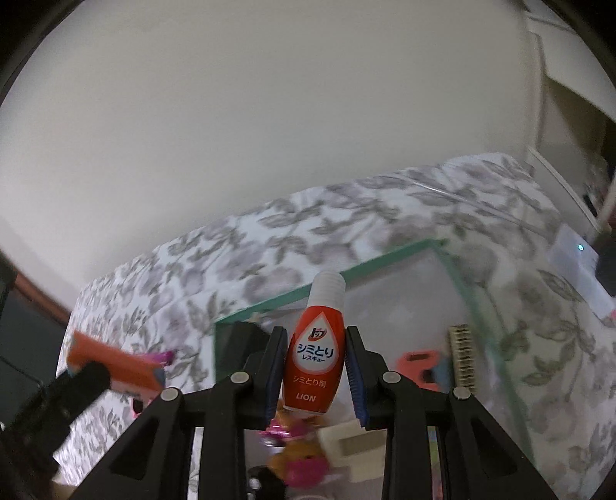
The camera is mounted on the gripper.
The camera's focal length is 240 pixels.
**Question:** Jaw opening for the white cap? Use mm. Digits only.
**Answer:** 18

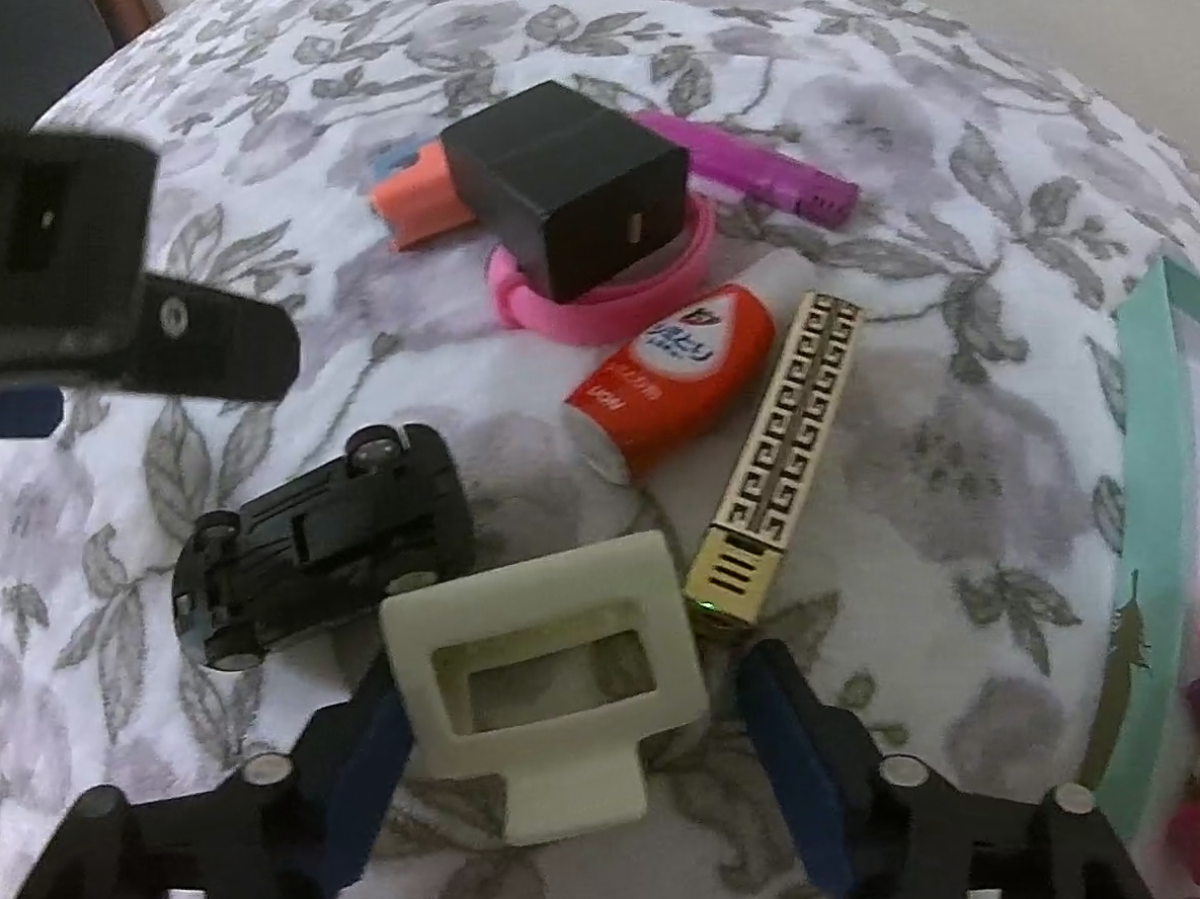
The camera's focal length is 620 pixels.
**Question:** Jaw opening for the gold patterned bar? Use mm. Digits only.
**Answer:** 15

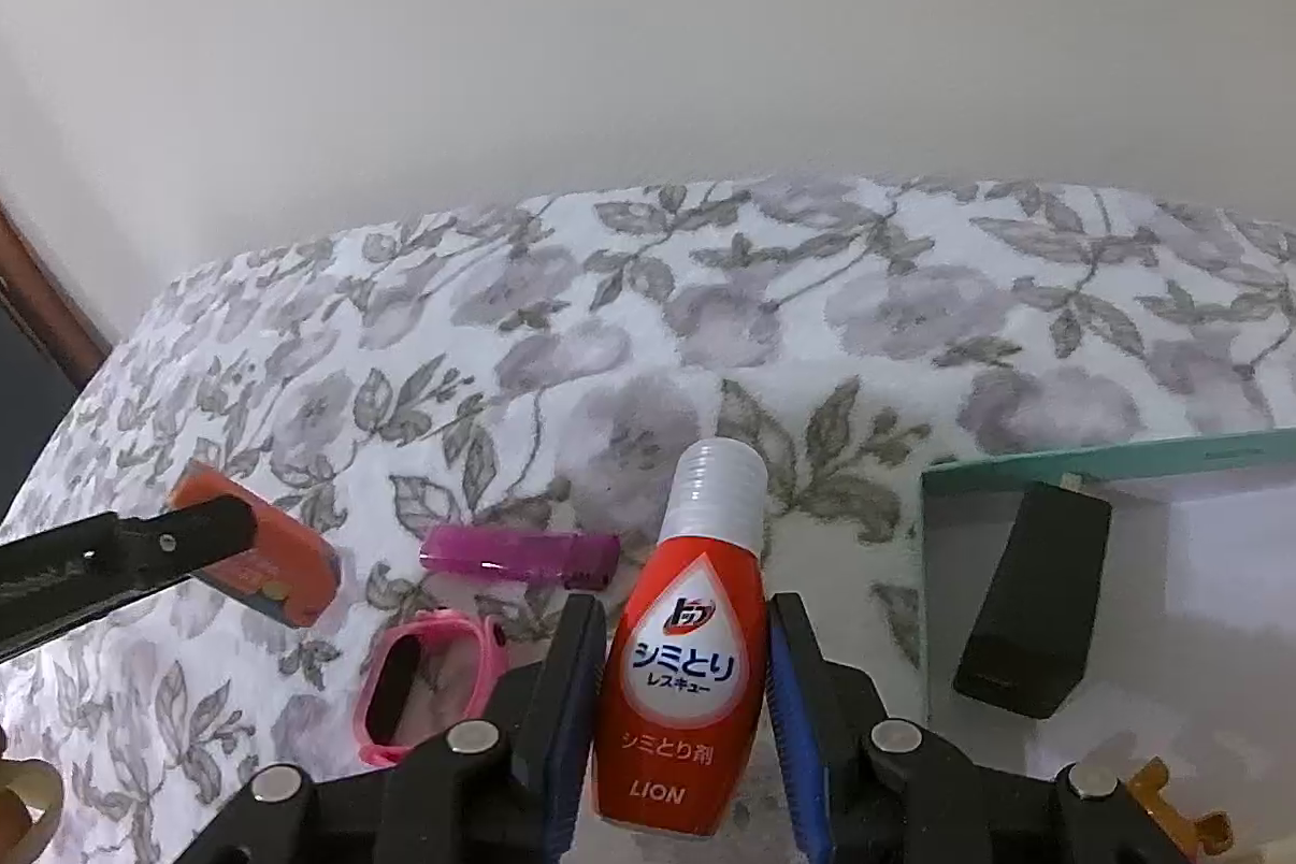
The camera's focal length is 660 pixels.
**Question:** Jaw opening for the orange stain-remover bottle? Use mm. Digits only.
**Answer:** 25

